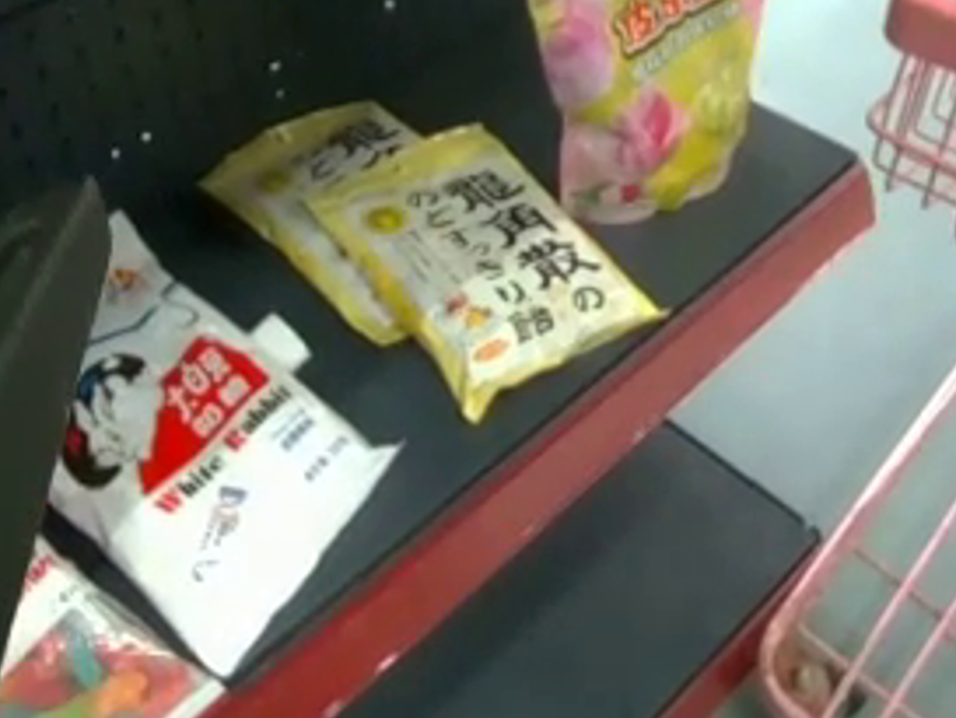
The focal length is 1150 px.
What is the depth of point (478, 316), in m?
0.61
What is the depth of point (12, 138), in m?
0.62
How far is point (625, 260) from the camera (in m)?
0.66
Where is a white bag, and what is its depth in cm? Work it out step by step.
Position in the image: (218, 471)
Edges: (91, 537), (258, 344)
Apparent size = √((258 - 91)² + (537 - 344)²) = 255 px
Physical size ≈ 11.9 cm
Depth = focal length · physical size / apparent size = 1150 · 11.9 / 255 = 53.7 cm
